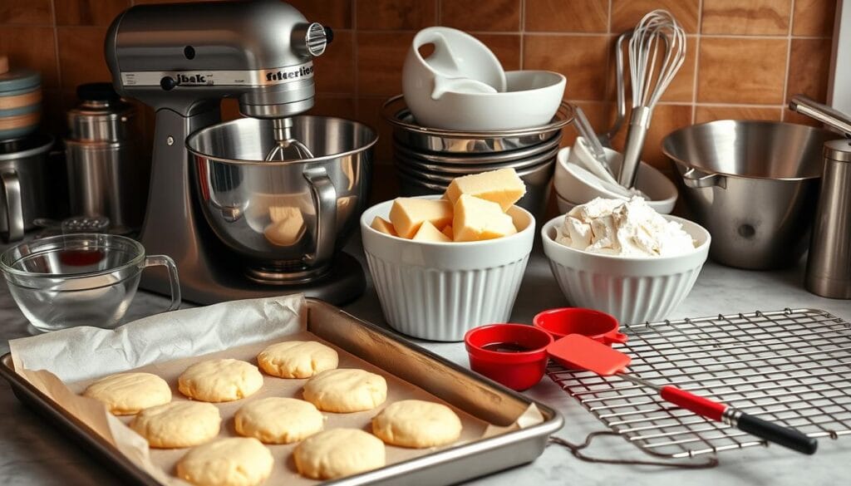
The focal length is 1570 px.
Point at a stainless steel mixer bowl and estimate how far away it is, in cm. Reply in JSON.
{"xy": [283, 193], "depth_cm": 178.2}
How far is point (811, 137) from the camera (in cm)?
200.7
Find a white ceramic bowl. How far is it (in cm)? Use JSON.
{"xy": [626, 277], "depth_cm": 174.0}
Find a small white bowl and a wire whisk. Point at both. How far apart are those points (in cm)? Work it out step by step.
Small white bowl: at (446, 277), depth ~ 171.7 cm
Wire whisk: at (650, 79), depth ~ 205.5 cm
Offset across the image ~ 37.0 cm
Depth offset = 205.5 - 171.7 = 33.8 cm
Distance = sqrt(offset across the image**2 + depth offset**2) = sqrt(37.0**2 + 33.8**2) = 50.1 cm
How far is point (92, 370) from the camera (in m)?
1.653
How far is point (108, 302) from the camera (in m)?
1.768
